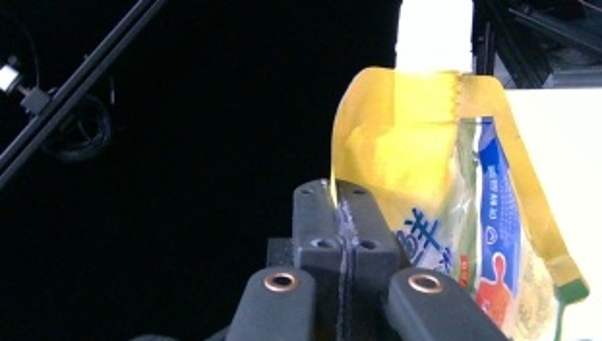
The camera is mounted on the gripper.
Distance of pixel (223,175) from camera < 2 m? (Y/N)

Y

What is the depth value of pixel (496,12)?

1.287 m

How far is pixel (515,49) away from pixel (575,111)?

1.183 m

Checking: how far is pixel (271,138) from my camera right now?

1.070 m

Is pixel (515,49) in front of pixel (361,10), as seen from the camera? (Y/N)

N

